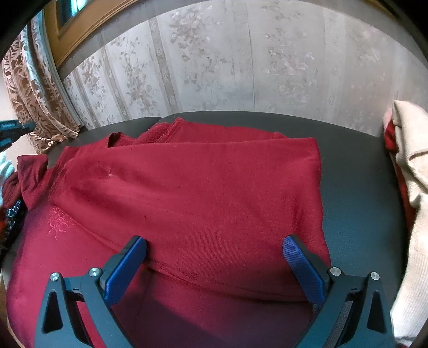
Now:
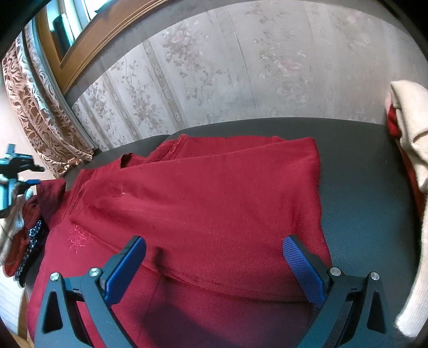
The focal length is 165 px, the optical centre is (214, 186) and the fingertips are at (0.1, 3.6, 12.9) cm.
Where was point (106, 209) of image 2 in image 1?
[91, 192]
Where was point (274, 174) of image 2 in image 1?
[276, 171]
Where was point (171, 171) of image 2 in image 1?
[166, 156]
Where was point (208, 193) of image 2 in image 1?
[206, 183]
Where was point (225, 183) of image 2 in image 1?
[224, 173]
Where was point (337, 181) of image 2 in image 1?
[335, 184]
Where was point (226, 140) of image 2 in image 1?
[225, 129]
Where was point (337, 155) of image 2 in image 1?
[335, 159]
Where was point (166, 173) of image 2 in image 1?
[160, 157]
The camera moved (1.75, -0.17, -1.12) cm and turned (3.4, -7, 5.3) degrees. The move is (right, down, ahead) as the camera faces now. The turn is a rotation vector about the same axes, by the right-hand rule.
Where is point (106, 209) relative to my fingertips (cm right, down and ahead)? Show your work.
In image 1: (91, 192)
Lens distortion: too large to triangulate
Depth by eye: about 17.7 cm
Right of the camera: about -13.9 cm
Down from the camera: about 3.0 cm
Offset = (right, down, depth) - fingertips = (-13.9, 3.0, 17.7) - (0.1, 3.6, 12.9) = (-14.0, -0.6, 4.8) cm
Between the fingers? no
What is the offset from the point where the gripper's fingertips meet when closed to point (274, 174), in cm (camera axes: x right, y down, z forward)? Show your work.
In image 1: (276, 171)
Lens distortion: small
Corrected for the turn = (276, 171) rotated by (-3.4, 7, -5.3) degrees = (299, 173)
Disparity in x = 299 - 274 = 25 px
Pixels from centre = 299 - 214 = 85 px
Depth = (focal length * move right - pixels from centre * move ahead) / disparity = (165 * 1.75 - 85 * (-1.12)) / 25 = (288.75 - (-95.2)) / 25 = 383.95 / 25 = 15.4 cm
Right of the camera: about 5.9 cm
Down from the camera: about -1.2 cm
Offset = (right, down, depth) - fingertips = (5.9, -1.2, 15.4) - (0.1, 3.6, 12.9) = (5.8, -4.8, 2.5) cm
Between the fingers? no
